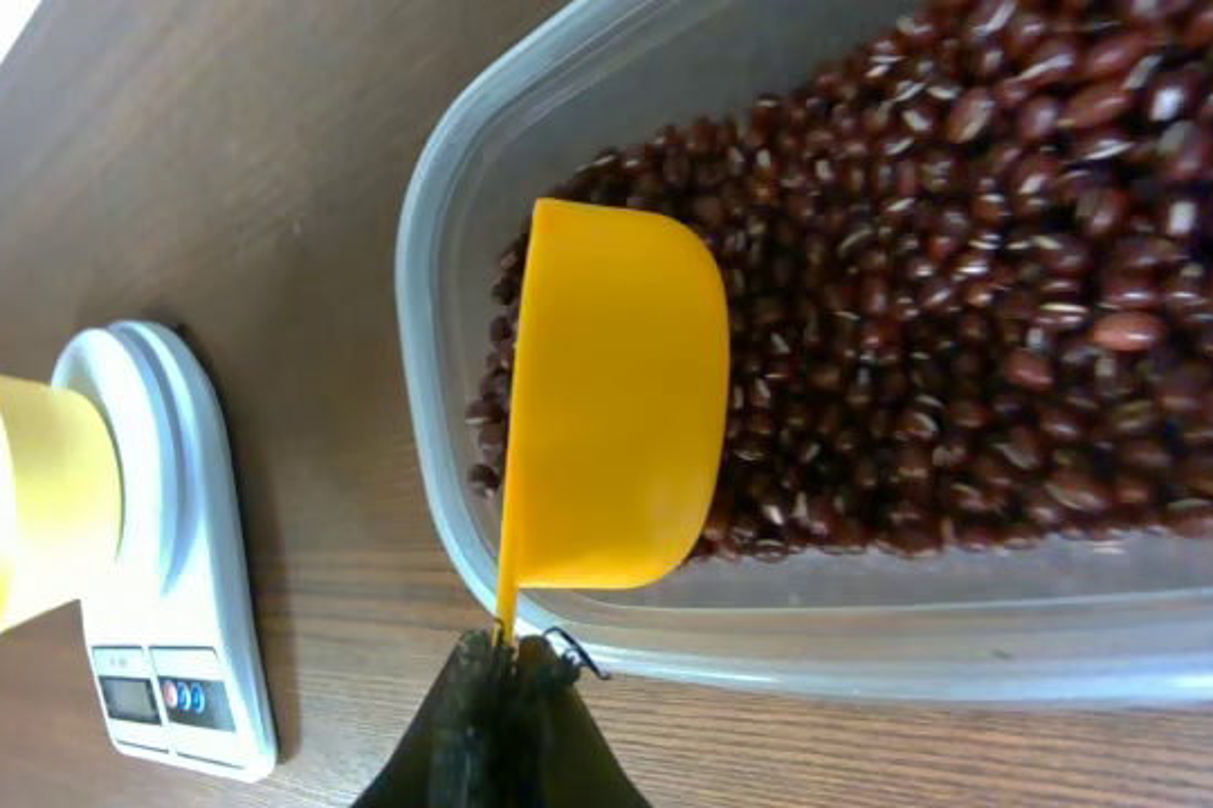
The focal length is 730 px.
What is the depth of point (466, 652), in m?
0.085
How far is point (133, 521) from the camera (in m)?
0.323
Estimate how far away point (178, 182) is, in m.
0.370
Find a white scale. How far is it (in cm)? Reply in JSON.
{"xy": [171, 643], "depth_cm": 33.8}
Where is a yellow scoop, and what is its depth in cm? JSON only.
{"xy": [621, 357], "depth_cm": 9.8}
